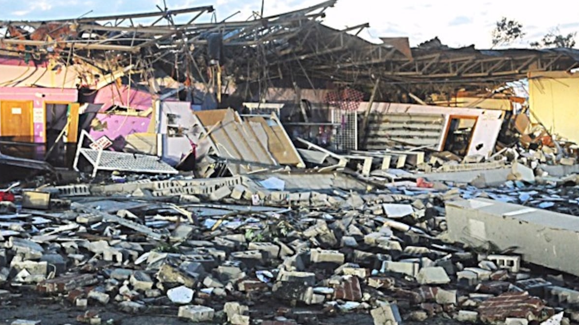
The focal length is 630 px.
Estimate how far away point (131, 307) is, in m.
6.07
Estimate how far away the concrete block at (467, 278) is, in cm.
726.6
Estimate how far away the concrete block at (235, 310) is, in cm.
571.1
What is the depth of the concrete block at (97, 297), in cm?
627.7
